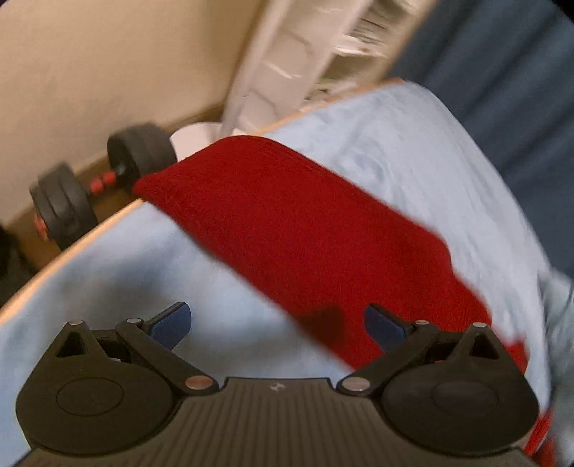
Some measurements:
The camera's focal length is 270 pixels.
the black dumbbell seen at column 100, row 183 camera range - 51.6 cm.
the spot at column 291, row 254 camera range - 19.7 cm.
the spot at column 219, row 287 camera range - 17.4 cm.
the spot at column 130, row 122 camera range - 56.0 cm.
the spot at column 251, row 182 camera range - 21.8 cm.
the spot at column 422, row 229 camera range - 23.8 cm.
